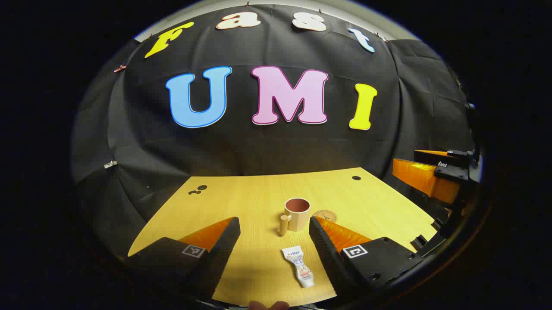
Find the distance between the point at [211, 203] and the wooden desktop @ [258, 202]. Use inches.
7.7

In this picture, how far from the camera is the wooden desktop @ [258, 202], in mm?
511

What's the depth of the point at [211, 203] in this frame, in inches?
19.2

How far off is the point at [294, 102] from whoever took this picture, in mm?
562

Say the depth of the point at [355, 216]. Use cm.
39.9

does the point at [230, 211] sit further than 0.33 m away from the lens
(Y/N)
Y

